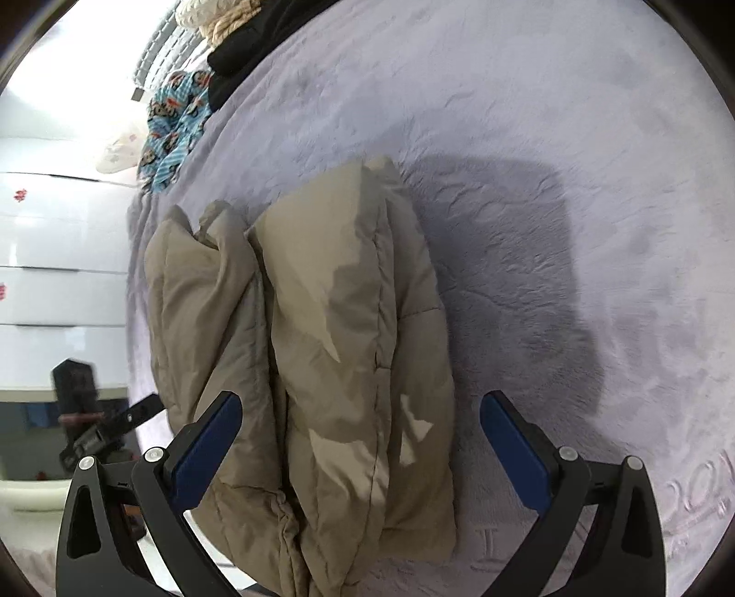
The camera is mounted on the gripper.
Which is closer to where the photo was taken from, pixel x=214, y=143 or pixel x=539, y=458?
A: pixel x=214, y=143
B: pixel x=539, y=458

B

Which is closer to where the photo was taken from, pixel x=449, y=397 or pixel x=195, y=132?
A: pixel x=195, y=132
B: pixel x=449, y=397

B

Which is closer to where the photo was taken from, pixel x=586, y=437 or pixel x=462, y=163?
A: pixel x=586, y=437
B: pixel x=462, y=163

A

Straight-line distance, pixel x=449, y=397 to pixel x=539, y=458?
A: 65mm
B: 19mm
C: 35mm
D: 118mm

A

how far apart pixel x=214, y=143 and pixel x=279, y=269
A: 3946mm
B: 1956mm
C: 480mm
D: 969mm

C

